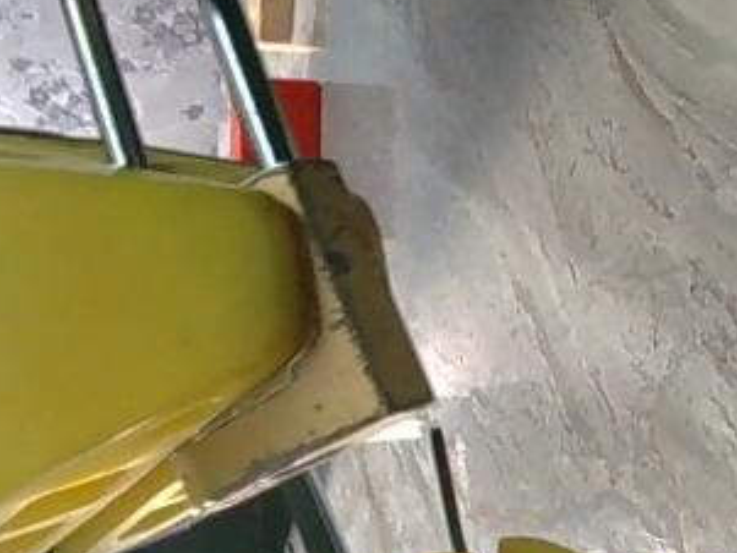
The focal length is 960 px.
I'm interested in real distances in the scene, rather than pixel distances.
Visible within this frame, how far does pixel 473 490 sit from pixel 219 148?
1.595ft

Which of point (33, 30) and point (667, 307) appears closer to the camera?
point (667, 307)

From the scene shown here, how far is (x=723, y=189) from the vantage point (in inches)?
5.12

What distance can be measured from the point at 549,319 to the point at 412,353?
0.100m

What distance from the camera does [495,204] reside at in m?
0.209

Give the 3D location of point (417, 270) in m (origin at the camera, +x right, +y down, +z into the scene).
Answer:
(0.014, -0.002, 0.259)

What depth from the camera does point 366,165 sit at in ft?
1.005

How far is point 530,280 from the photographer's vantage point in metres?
0.192

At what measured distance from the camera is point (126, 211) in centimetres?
8.4

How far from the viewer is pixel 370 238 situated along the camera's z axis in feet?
0.303

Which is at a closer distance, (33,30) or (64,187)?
(64,187)

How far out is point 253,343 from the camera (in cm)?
8.5

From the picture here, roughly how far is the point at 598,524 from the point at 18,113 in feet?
1.858

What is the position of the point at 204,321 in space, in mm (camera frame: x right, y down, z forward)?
(-14, 4, 84)

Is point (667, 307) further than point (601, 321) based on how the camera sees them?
No

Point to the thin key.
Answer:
(446,490)

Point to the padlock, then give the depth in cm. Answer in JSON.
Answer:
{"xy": [344, 304], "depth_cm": 8.7}

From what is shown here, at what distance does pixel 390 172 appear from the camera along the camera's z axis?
28.3cm

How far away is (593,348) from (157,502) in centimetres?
8.2
